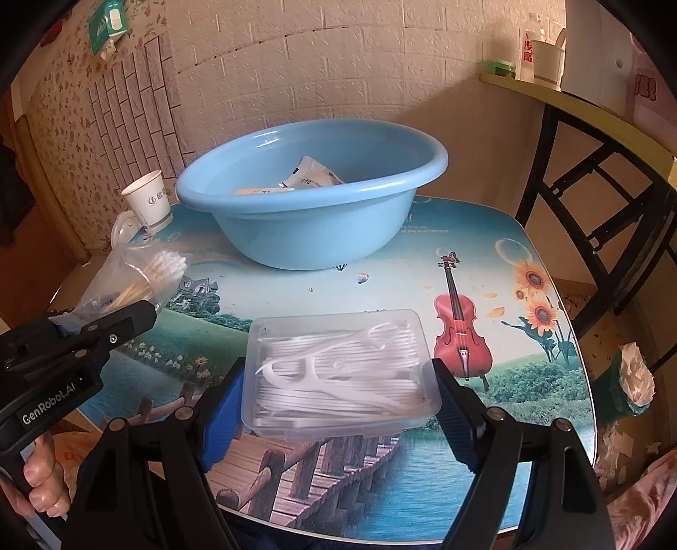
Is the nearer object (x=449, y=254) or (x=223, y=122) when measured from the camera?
(x=449, y=254)

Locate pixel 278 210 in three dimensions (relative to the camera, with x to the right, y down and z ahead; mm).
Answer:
(-34, -45, 138)

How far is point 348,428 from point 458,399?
0.043m

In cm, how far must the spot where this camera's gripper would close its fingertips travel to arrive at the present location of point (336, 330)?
2.1

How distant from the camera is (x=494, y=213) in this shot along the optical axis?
0.982ft

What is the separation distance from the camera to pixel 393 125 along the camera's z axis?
0.872 ft

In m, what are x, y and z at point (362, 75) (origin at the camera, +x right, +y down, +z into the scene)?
(0.060, -0.551, 0.493)

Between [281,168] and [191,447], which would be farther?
[281,168]

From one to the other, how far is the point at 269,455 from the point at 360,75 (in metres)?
0.752

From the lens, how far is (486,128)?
519 mm

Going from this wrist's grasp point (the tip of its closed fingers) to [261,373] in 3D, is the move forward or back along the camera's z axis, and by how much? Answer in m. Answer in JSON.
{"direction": "back", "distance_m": 0.025}

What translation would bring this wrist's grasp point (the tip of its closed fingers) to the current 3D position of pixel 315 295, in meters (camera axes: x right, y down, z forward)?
(-0.021, -0.032, 0.087)

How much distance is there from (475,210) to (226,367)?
338 mm

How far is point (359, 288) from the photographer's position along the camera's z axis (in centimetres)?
21.8

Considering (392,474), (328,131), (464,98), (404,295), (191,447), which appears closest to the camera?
(191,447)

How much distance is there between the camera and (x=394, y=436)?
0.136 m

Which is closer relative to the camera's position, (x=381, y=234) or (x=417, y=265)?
(x=381, y=234)

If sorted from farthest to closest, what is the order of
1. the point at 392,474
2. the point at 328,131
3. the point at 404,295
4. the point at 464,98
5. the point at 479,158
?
the point at 479,158 > the point at 464,98 > the point at 328,131 > the point at 404,295 > the point at 392,474

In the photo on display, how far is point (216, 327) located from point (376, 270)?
0.148 meters

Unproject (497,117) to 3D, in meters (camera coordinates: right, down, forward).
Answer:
(0.425, -0.466, 0.482)

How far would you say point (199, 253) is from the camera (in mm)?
272

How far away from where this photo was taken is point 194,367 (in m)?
0.173

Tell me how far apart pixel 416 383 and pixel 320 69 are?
73.6 centimetres

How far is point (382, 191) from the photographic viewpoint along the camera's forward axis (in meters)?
0.142

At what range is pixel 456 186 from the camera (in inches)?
26.78

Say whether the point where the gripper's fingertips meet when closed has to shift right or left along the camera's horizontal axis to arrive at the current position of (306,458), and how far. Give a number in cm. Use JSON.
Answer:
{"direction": "left", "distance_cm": 2.0}

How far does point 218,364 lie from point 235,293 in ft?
0.234
